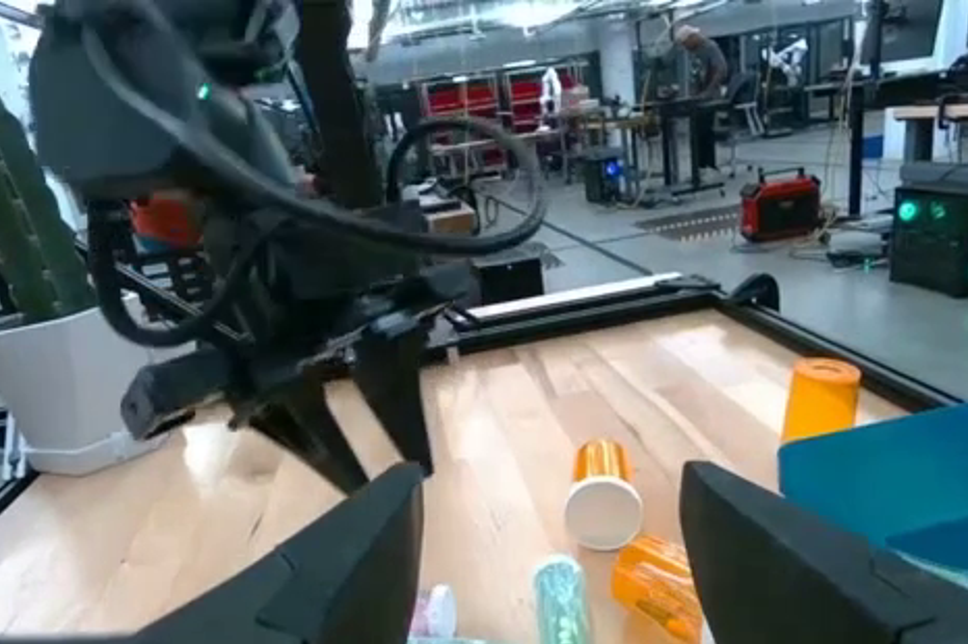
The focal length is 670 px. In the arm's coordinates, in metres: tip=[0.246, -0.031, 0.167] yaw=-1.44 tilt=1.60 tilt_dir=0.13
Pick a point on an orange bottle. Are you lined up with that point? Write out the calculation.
Orange bottle: pixel (653, 574)
Going straight down, the gripper lands: below the image
Offset right in the image ≈ 0.039 m
Offset up in the image ≈ 0.177 m
Image right, in the arm's axes = (cos(yaw), sin(yaw)) = (cos(-1.44), sin(-1.44)) = (0.130, -0.991)
Image up, in the arm's axes = (-sin(yaw), cos(yaw)) = (0.991, 0.130)
Move = offset right * image right + offset up * image up = 0.039 * (0.130, -0.991) + 0.177 * (0.991, 0.130) = (0.180, -0.016) m
Target = tip + move = (0.246, -0.031) + (0.180, -0.016) = (0.426, -0.047) m
Distance to move = sqrt(0.180^2 + (-0.016)^2) = 0.181 m
Lined up (within 0.02 m)? 0.181 >= 0.02, so no
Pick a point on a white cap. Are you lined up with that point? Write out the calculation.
White cap: pixel (601, 512)
Going straight down, the gripper lands: below the image
Offset right in the image ≈ 0.024 m
Offset up in the image ≈ 0.248 m
Image right, in the arm's axes = (cos(yaw), sin(yaw)) = (cos(-1.44), sin(-1.44)) = (0.130, -0.991)
Image up, in the arm's axes = (-sin(yaw), cos(yaw)) = (0.991, 0.130)
Move = offset right * image right + offset up * image up = 0.024 * (0.130, -0.991) + 0.248 * (0.991, 0.130) = (0.249, 0.008) m
Target = tip + move = (0.246, -0.031) + (0.249, 0.008) = (0.495, -0.023) m
Distance to move = sqrt(0.249^2 + 0.008^2) = 0.249 m
Lined up (within 0.02 m)? 0.249 >= 0.02, so no
